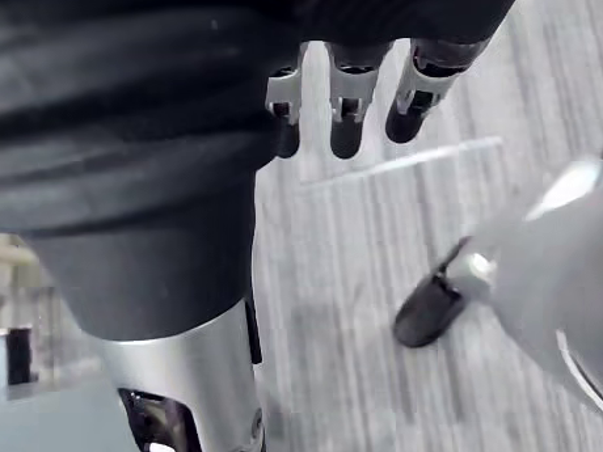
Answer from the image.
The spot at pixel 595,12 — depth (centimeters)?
60.5 centimeters

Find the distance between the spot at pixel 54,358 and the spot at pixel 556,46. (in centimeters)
113.1 centimeters

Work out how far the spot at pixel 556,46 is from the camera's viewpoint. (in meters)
0.614 meters

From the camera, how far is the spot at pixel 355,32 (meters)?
0.091 meters

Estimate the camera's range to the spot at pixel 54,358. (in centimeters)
86.8 centimeters

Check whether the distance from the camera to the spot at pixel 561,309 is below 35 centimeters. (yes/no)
yes

